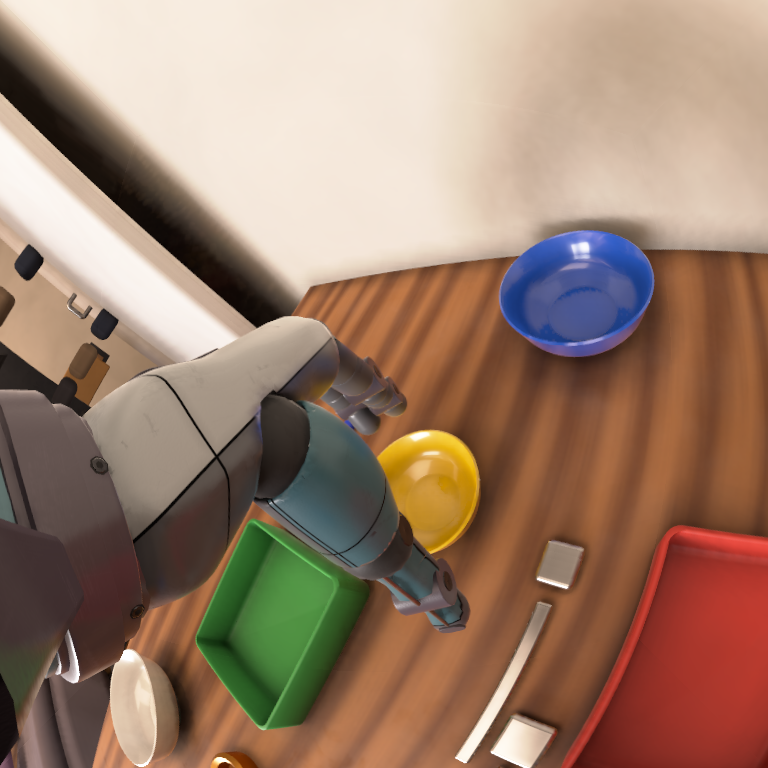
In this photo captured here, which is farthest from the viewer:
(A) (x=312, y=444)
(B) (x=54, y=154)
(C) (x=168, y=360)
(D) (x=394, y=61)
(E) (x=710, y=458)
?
(C) (x=168, y=360)

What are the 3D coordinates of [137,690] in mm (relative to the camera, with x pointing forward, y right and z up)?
(308, -355, -442)

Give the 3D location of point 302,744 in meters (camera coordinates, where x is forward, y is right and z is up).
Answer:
(0.203, -0.071, -0.314)

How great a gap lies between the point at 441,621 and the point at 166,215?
80.6 centimetres

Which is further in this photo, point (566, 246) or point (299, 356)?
point (566, 246)

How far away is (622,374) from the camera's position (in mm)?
246

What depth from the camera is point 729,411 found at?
0.177 meters

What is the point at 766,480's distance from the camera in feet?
0.454

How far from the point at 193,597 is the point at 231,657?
0.134 m

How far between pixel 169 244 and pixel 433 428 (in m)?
0.774

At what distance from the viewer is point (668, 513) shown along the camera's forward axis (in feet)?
0.578

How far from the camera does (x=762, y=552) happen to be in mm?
110

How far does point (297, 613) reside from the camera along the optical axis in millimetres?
285

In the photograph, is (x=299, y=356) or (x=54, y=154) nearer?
(x=299, y=356)

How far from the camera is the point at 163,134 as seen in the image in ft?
1.291

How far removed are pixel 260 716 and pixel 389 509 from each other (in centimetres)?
27.3

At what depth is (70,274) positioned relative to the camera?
79.5 centimetres

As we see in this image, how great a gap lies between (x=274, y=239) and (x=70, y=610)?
613mm

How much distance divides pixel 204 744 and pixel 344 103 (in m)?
0.713

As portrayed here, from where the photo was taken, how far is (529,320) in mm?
309

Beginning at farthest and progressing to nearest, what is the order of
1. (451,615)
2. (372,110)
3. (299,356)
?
(372,110)
(451,615)
(299,356)

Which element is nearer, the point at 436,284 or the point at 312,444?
the point at 312,444

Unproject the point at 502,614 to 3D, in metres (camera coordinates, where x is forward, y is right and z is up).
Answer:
(0.205, 0.080, -0.155)
